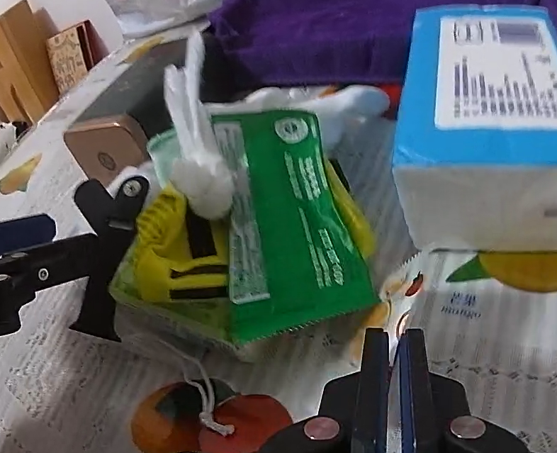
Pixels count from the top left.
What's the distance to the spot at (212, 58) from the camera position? 12.6 inches
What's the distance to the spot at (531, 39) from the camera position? 7.4 inches
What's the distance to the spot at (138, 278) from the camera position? 6.6 inches
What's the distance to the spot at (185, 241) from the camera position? 7.0 inches
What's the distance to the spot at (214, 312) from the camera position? 6.8 inches
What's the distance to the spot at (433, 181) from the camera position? 6.3 inches
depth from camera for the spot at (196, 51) 7.6 inches
